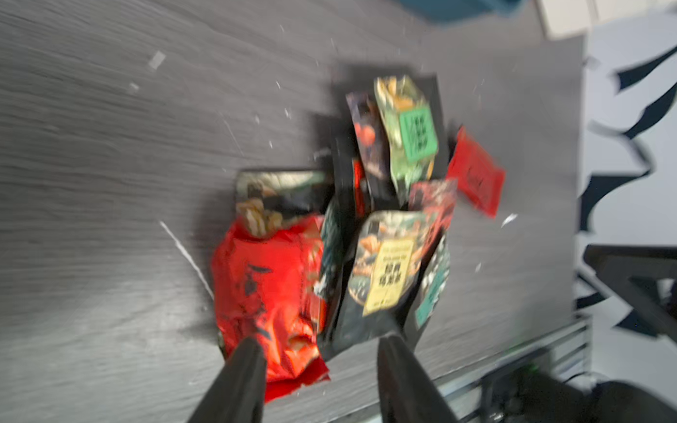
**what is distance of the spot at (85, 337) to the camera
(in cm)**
14.3 cm

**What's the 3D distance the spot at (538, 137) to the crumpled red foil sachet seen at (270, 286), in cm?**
46.8 cm

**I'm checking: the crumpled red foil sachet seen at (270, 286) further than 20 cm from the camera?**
No

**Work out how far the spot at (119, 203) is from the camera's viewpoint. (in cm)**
14.5 cm

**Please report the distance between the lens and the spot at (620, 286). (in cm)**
22.1 cm

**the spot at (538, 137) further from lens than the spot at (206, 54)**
Yes

